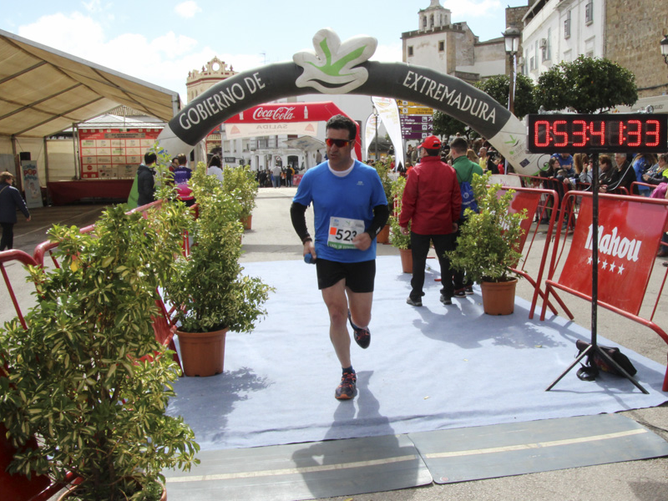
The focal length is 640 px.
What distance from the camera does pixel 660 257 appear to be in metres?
9.52

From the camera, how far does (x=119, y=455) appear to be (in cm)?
255

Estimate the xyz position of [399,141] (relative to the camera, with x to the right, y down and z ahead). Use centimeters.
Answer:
(147, -243, 1423)

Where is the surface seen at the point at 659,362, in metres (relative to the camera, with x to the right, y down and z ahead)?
(2.54, 0.88, 4.83)

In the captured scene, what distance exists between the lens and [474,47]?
3003 inches

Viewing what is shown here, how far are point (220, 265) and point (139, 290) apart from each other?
2.17 metres

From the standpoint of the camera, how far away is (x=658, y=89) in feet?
81.5

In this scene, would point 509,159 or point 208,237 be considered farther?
point 509,159

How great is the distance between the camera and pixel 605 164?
1200 cm

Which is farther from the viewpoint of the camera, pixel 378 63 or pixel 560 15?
pixel 560 15

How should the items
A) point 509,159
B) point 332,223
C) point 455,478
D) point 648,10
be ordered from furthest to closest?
point 648,10 → point 509,159 → point 332,223 → point 455,478

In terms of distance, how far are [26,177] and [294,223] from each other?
23123 mm

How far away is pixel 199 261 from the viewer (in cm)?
484

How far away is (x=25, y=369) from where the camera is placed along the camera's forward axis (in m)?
2.50

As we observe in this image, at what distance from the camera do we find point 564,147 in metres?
4.23

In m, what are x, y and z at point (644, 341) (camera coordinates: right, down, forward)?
(2.71, 0.80, 5.40)

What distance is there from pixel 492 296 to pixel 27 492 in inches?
183

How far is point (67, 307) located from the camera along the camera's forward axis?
2513 millimetres

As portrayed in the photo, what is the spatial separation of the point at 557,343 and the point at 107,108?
23.7 meters

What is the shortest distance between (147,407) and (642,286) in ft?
11.8

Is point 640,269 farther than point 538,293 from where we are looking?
No

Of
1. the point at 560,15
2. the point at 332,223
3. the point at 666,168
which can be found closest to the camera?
the point at 332,223

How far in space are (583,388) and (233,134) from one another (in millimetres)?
19771
